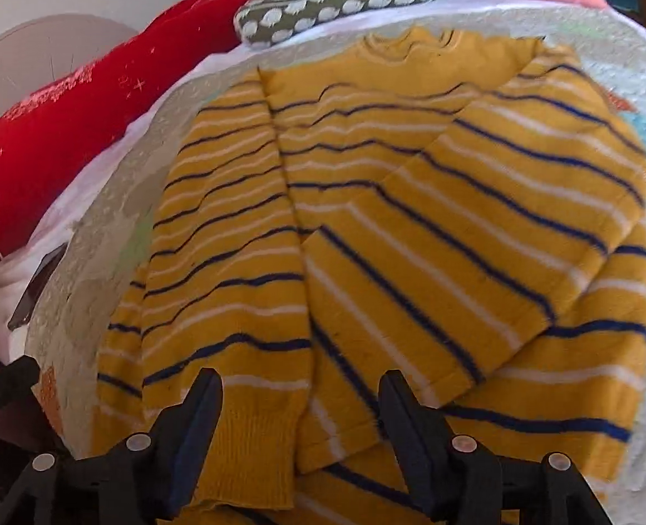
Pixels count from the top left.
foreground pick, point (198, 273) vs point (271, 380): Point (271, 380).
nearest pick (point (230, 499), point (413, 117)): Point (230, 499).
point (267, 171) depth from viewpoint: 26.5 cm.
closer one (point (344, 310), point (299, 524)): Point (299, 524).
distance from point (299, 524) to point (344, 310): 10.2 cm.
